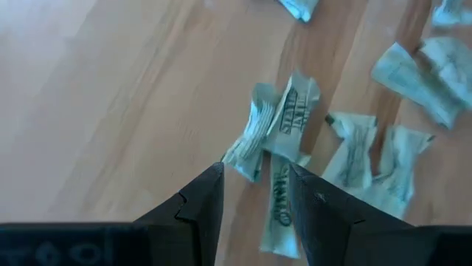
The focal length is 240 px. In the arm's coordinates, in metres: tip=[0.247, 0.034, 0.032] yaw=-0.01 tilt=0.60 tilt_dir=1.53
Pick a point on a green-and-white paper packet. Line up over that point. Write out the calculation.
Green-and-white paper packet: at (279, 214)
Where the gripper would land: (254, 181)
Error right in the picture ≈ 0.015 m
Error up in the picture ≈ -0.019 m
Picture right, in the arm's axes = (cos(yaw), sin(yaw)) = (cos(-0.01), sin(-0.01)) = (1.000, -0.010)
Picture up, in the arm's axes = (-sin(yaw), cos(yaw)) = (0.010, 1.000)
Move = error right * picture right + error up * picture up = 0.015 * (1.000, -0.010) + (-0.019) * (0.010, 1.000) = (0.015, -0.019) m
Target = tip + move = (0.247, 0.034) + (0.015, -0.019) = (0.262, 0.015) m
Distance to move = sqrt(0.015^2 + (-0.019)^2) = 0.024 m
Lined up before moving (within 0.02 m)? 0.024 >= 0.02, so no
